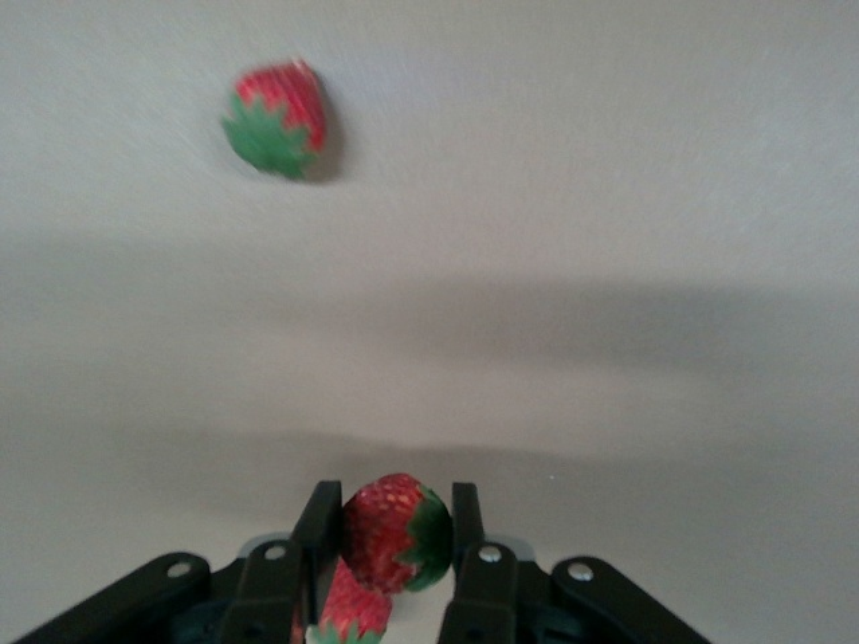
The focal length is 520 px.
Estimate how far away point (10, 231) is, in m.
0.188
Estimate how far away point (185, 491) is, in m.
0.209
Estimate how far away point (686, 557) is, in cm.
20.7
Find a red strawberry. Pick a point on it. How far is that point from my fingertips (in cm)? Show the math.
Where the fingertips would meet: at (398, 513), depth: about 16.4 cm
Red strawberry: at (275, 130), depth: about 15.3 cm
Ahead = object depth - fingertip depth = 15.3 - 16.4 = -1.1 cm
Right of the fingertips: about -3.6 cm
Down from the fingertips: about -11.7 cm
Straight-line distance = sqrt(ahead^2 + right^2 + down^2) = sqrt((-1.1)^2 + (-3.6)^2 + (-11.7)^2) = 12.3 cm
